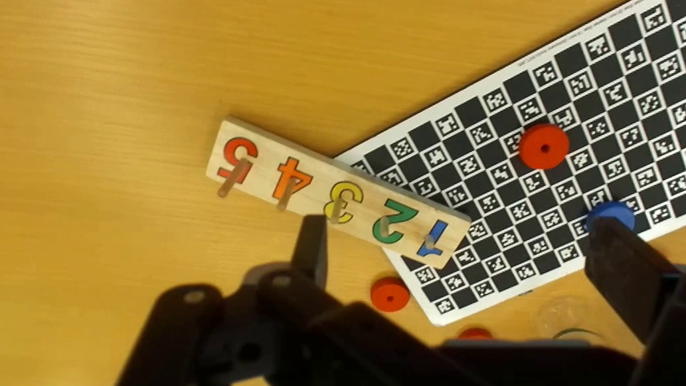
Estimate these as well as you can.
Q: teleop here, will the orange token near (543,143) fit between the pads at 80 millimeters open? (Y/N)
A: Y
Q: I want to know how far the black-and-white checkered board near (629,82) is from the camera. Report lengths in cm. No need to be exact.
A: 36 centimeters from the camera.
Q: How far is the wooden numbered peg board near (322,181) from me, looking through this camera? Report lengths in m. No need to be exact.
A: Roughly 0.39 meters from the viewpoint.
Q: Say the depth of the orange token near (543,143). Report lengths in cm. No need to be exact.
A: 37 centimeters from the camera.
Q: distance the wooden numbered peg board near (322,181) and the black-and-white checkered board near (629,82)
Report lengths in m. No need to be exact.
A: ~0.24 meters
